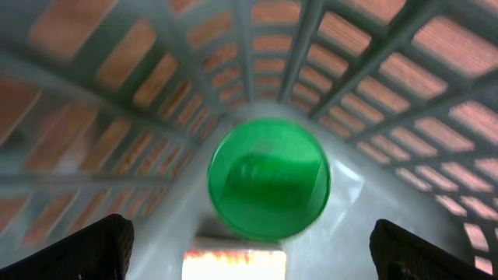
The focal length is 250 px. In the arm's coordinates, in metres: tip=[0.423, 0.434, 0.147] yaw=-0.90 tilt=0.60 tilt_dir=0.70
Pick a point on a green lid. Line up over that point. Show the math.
Green lid: at (268, 173)
Spot straight below the gripper: (249, 213)
Offset right in the image ~ 0.010 m
Offset up in the image ~ 0.022 m
Image right, in the arm's axes = (cos(yaw), sin(yaw)) = (cos(-0.90), sin(-0.90)) = (0.622, -0.783)
Image up, in the arm's axes = (-sin(yaw), cos(yaw)) = (0.783, 0.622)
Move = offset right * image right + offset up * image up = 0.010 * (0.622, -0.783) + 0.022 * (0.783, 0.622) = (0.023, 0.006) m
Target = tip + move = (0.423, 0.434) + (0.023, 0.006) = (0.446, 0.440) m
Distance to move = sqrt(0.023**2 + 0.006**2) = 0.024 m
Already lined up (within 0.02 m)? 0.024 >= 0.02, so no
